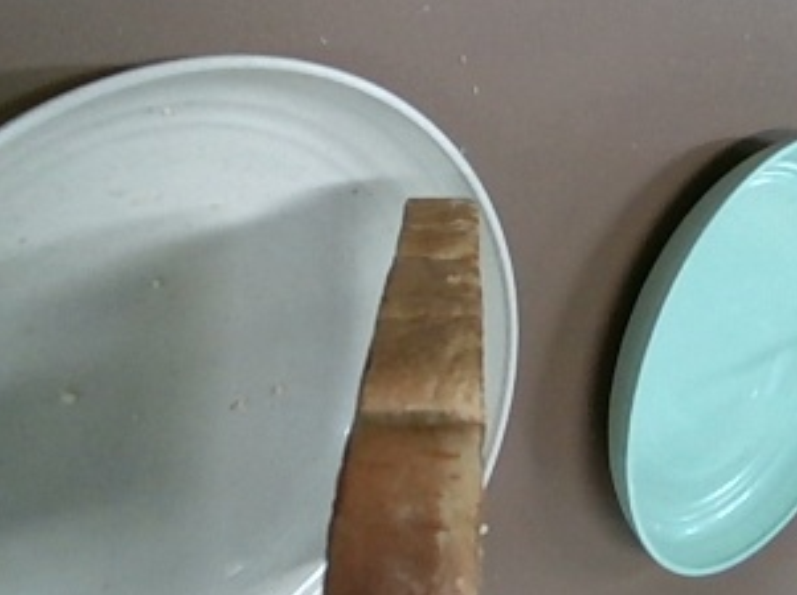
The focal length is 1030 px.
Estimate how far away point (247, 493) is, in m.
0.29
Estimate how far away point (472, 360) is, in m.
0.15
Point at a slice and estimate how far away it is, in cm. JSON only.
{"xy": [417, 458], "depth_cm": 13.2}
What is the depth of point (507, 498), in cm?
38.6
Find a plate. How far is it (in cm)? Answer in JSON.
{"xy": [67, 405], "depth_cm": 24.2}
